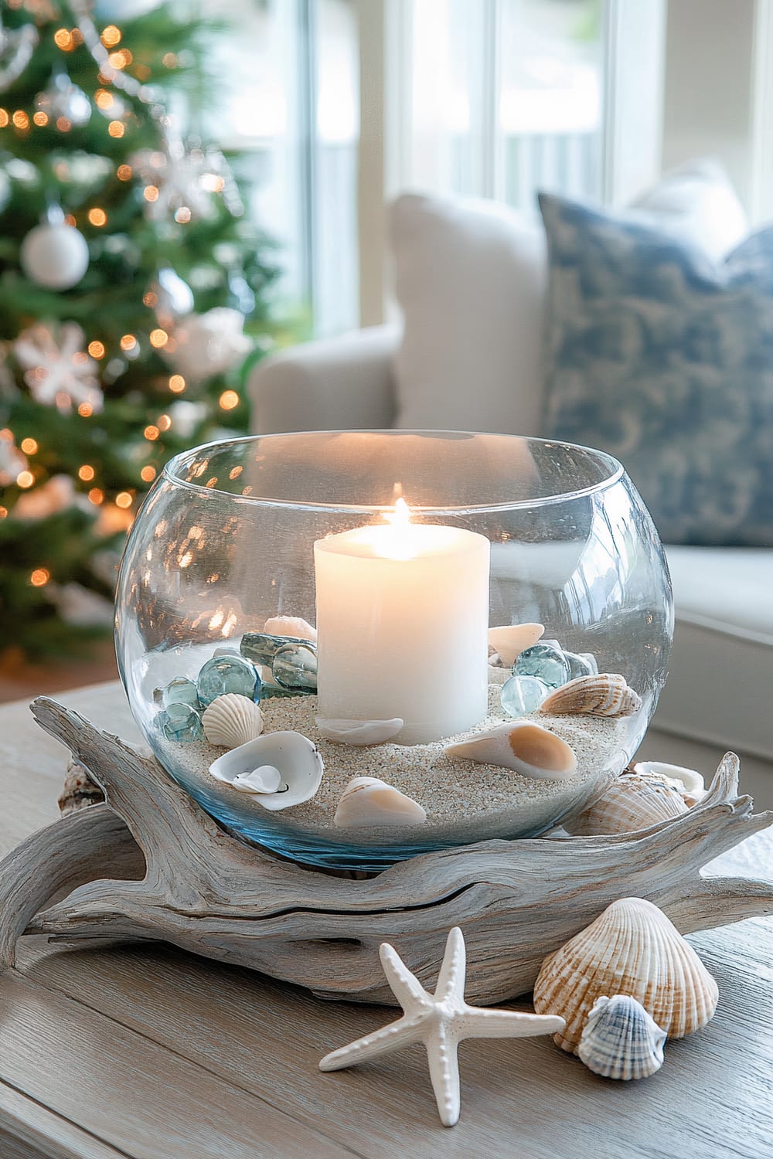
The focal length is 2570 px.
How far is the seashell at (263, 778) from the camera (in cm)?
102.4
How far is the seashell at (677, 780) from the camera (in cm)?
118.3
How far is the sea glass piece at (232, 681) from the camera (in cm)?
105.7
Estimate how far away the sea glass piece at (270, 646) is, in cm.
106.4
